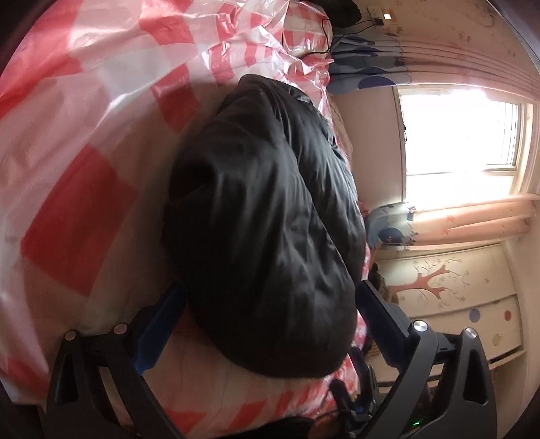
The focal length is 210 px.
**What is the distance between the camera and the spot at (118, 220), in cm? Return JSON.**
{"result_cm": 8.3}

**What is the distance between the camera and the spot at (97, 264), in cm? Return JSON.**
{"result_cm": 7.0}

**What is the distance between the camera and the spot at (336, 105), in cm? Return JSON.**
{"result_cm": 94.0}

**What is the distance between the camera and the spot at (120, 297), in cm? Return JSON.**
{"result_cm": 8.1}

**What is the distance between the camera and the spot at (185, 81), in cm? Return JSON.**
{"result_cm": 12.7}

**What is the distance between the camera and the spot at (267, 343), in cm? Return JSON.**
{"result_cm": 11.0}

